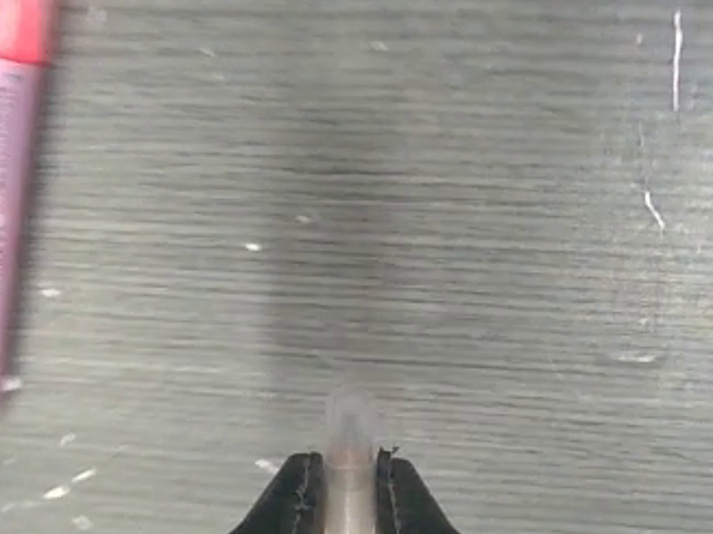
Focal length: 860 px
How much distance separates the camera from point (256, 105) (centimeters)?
Looks like 16.5 centimeters.
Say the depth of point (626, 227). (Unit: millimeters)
Close to 164 millimeters.
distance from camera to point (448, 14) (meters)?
Roughly 0.158 meters.
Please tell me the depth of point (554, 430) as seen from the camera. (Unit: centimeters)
I'd say 17.6 centimeters.
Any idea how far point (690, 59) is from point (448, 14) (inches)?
Roughly 1.7 inches.
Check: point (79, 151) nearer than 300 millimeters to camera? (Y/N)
Y
